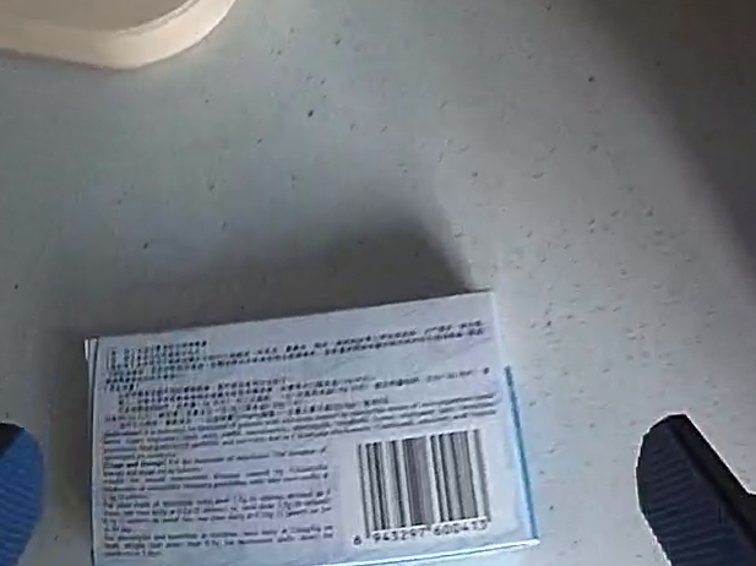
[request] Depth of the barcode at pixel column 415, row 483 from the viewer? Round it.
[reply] Approximately 16 cm.
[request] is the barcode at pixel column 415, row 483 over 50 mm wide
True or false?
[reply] False
